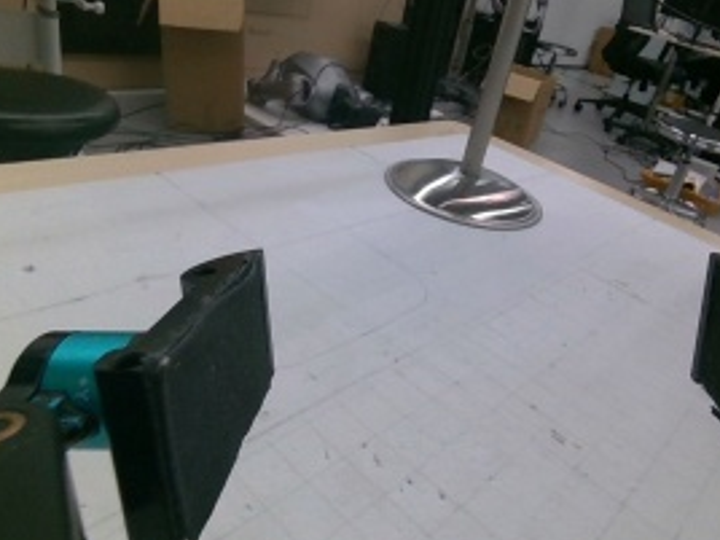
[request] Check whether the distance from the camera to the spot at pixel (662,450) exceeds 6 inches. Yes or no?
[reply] yes
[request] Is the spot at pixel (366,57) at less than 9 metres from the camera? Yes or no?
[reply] yes
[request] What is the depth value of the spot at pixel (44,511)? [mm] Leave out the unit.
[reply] 55
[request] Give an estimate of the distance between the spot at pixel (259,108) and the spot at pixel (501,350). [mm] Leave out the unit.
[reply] 2592
